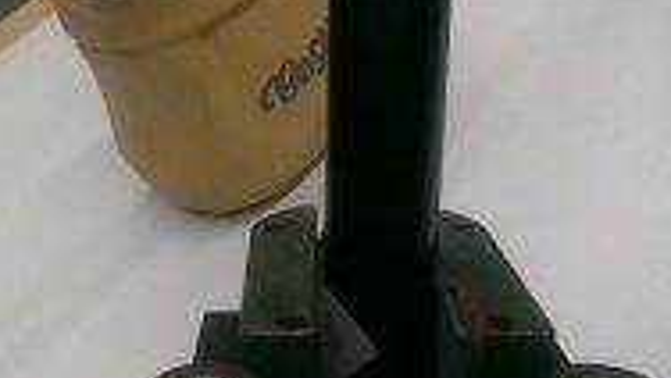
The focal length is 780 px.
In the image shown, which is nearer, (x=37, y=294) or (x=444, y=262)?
(x=444, y=262)

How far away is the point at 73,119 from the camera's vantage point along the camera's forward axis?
0.313 meters

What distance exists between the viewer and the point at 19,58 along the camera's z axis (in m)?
0.374

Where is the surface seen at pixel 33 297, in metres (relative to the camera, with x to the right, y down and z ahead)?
(-0.095, 0.034, 0.236)

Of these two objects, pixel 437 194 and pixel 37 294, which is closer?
pixel 437 194

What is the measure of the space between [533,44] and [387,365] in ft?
0.598

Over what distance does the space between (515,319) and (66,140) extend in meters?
0.258

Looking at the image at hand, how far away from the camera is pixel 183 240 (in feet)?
0.764

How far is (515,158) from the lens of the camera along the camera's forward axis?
0.214 meters

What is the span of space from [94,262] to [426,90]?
7.04 inches

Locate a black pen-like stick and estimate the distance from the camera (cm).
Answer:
(390, 76), 8.5 cm

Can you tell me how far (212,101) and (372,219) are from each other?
12.7cm

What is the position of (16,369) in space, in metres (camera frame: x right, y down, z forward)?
(-0.092, 0.052, 0.215)

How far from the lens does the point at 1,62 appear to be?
1.245 feet

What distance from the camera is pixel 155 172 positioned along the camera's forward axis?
22.6 cm

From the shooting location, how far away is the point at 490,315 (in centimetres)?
7.8

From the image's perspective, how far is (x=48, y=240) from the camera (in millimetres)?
256

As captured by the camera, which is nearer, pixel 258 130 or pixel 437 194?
pixel 437 194
